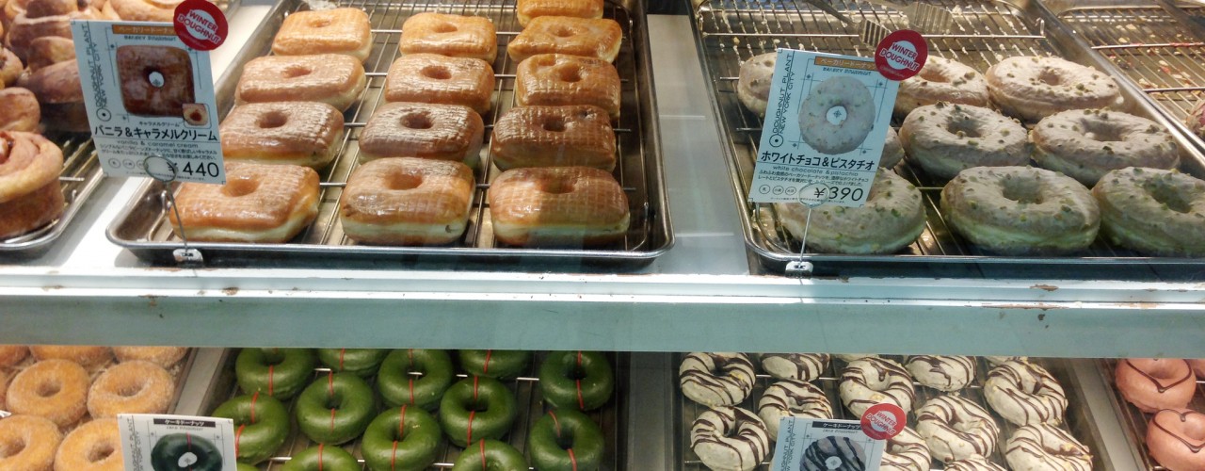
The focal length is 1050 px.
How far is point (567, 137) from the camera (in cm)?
77.9
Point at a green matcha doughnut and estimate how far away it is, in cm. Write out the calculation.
Location: (275, 370)
Edge pixels: (233, 372), (313, 368)
Span in the image = sqrt((313 - 233)^2 + (372 - 368)^2) = 80 px
Real span: about 6.6 cm
Distance = focal length * real span / span in the image = 1050 * 6.6 / 80 = 86.6 cm
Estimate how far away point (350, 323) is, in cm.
60.6
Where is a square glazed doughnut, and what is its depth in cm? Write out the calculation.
Location: (249, 205)
Edge pixels: (168, 216), (317, 194)
Span in the image = sqrt((317 - 168)^2 + (216 - 194)^2) = 151 px
Real span: about 9.5 cm
Distance = focal length * real span / span in the image = 1050 * 9.5 / 151 = 66.1 cm
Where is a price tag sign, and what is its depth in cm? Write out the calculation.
Location: (149, 99)
Edge pixels: (91, 21), (207, 182)
Span in the image = sqrt((207 - 91)^2 + (182 - 21)^2) = 198 px
Real span: about 10.4 cm
Distance = focal length * real span / span in the image = 1050 * 10.4 / 198 = 55.2 cm
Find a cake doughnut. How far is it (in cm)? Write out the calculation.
Location: (1020, 210)
Edge pixels: (941, 199), (1100, 221)
Span in the image = sqrt((1100 - 941)^2 + (221 - 199)^2) = 161 px
Real span: about 10.4 cm
Distance = focal length * real span / span in the image = 1050 * 10.4 / 161 = 67.8 cm
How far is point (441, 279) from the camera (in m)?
0.610
